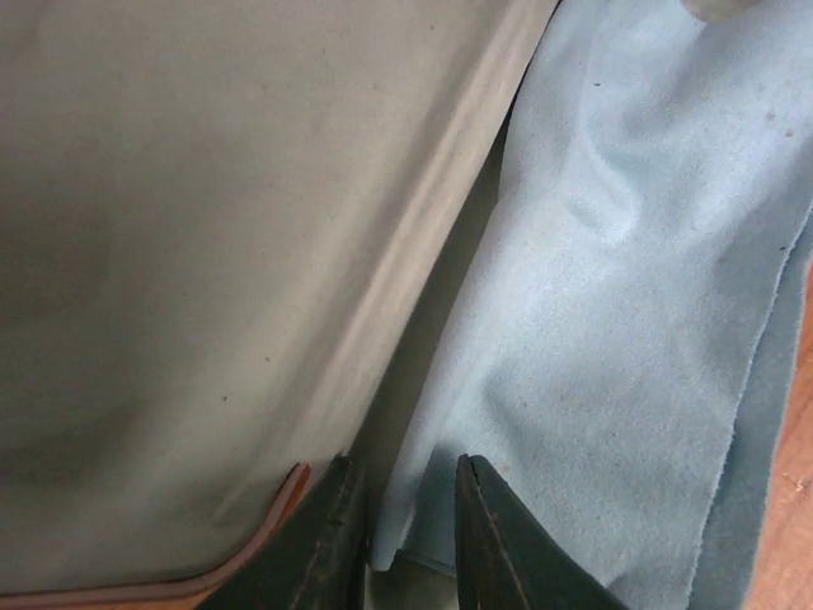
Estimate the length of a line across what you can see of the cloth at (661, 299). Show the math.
Physical span ~ 6.4 cm
Endpoints: (473, 261), (798, 328)
Span in pixels = sqrt((798 - 473)**2 + (328 - 261)**2) = 332 px
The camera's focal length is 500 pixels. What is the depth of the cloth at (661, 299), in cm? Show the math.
Depth = focal length * physical span / span in pixels = 500 * 6.4 / 332 = 9.6 cm
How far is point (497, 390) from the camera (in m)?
0.092
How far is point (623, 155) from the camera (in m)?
0.100
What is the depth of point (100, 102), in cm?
8.9
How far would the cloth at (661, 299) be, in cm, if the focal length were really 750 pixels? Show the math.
Depth = focal length * physical span / span in pixels = 750 * 6.4 / 332 = 14.5 cm
